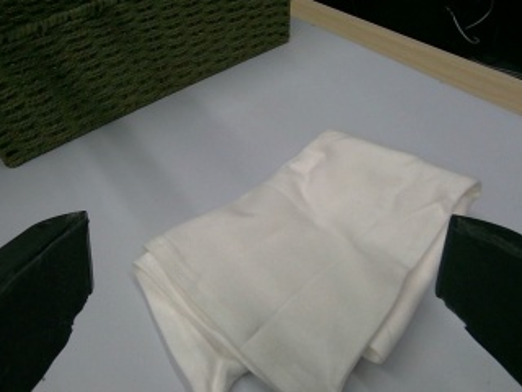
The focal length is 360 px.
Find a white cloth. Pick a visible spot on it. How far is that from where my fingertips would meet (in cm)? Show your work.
Where the fingertips would meet: pixel (255, 216), depth ≈ 11.2 cm
White cloth: pixel (284, 281), depth ≈ 23.3 cm
Forward = object depth − fingertip depth = 23.3 − 11.2 = 12.1 cm
Right of the fingertips ≈ 2.8 cm
Down from the fingertips ≈ 5.0 cm
Distance = √(forward² + right² + down²) = √(12.1² + 2.8² + 5.0²) = 13.4 cm
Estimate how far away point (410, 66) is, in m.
0.454
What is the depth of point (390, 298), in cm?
20.7
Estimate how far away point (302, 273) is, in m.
0.235
